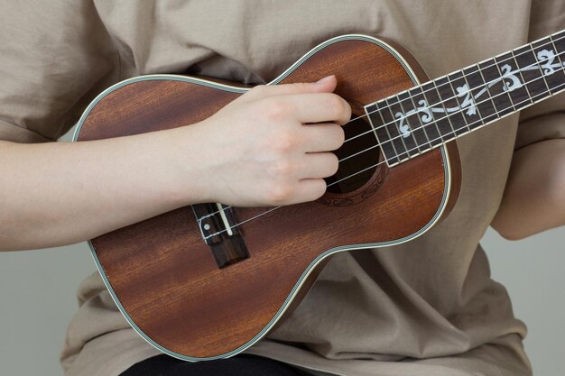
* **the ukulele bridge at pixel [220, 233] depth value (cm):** 96.7
